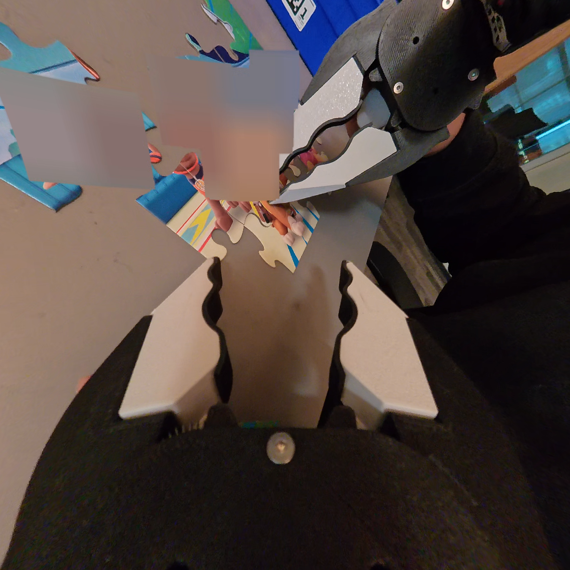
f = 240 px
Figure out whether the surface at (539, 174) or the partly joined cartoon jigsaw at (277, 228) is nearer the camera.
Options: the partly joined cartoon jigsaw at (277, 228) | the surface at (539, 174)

the partly joined cartoon jigsaw at (277, 228)

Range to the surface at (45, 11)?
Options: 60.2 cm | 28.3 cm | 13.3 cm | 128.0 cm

13.3 cm

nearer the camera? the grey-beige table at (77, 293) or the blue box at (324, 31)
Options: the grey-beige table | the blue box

the grey-beige table

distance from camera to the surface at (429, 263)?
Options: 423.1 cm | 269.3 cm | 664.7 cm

269.3 cm

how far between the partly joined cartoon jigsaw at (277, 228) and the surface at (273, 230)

0.5 cm.

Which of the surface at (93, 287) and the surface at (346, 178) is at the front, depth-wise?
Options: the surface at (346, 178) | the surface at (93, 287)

the surface at (93, 287)

